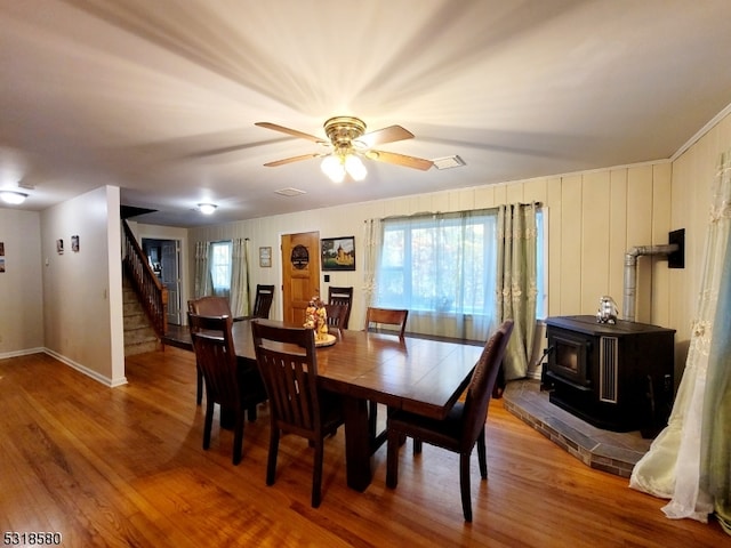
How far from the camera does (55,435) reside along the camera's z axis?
8.30 ft

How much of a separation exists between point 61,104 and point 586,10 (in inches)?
102

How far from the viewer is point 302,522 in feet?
5.45

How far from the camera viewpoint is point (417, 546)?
1517 mm

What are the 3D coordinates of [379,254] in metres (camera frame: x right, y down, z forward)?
(0.20, -0.28, 4.42)

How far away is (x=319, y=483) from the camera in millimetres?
1760

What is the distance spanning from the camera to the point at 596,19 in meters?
1.21

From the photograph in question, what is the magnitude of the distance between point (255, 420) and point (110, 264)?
244cm

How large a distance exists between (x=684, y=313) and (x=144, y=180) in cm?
510

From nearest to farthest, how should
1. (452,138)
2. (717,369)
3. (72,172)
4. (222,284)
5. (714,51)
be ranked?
(714,51), (717,369), (452,138), (72,172), (222,284)

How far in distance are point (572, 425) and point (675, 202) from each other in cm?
213

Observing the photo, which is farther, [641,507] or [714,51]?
[641,507]

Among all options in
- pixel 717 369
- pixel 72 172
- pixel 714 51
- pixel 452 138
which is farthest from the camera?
pixel 72 172

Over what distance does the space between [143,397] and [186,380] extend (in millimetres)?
513

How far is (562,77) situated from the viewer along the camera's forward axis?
5.12ft

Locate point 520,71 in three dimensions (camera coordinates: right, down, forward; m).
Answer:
(0.74, -0.97, 1.52)

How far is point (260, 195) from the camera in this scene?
409 cm

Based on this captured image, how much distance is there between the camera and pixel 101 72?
1.49 meters

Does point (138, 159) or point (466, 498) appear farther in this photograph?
point (138, 159)

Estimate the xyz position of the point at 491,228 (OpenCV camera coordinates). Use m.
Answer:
(1.44, -0.52, 3.63)

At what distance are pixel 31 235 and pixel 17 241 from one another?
177 mm

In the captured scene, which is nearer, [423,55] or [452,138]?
[423,55]

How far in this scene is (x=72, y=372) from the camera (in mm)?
4102
